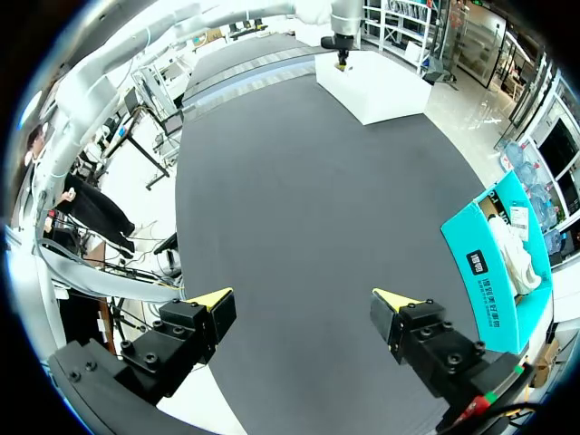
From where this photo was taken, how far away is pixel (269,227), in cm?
Depth: 45.7 cm.
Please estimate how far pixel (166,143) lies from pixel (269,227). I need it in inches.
Somewhere around 71.8 in.
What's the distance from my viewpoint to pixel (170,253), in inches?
Roughly 36.4 in from the viewpoint.
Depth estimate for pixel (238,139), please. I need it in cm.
It's about 59.5 cm away.
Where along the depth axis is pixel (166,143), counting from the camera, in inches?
It's 56.5 in away.
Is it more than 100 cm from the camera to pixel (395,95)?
nope
